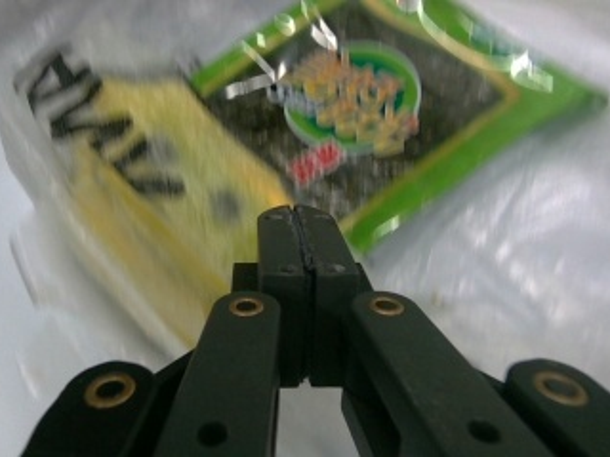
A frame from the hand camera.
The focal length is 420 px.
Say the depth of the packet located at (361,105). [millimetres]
Depth: 156 mm.

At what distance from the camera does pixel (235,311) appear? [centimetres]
Depth: 7.0 cm.

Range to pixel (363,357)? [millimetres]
About 68 mm from the camera.

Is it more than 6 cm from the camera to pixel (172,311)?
yep

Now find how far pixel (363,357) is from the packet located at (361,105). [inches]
roughly 4.4 in

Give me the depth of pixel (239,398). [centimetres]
Close to 5.2 cm.

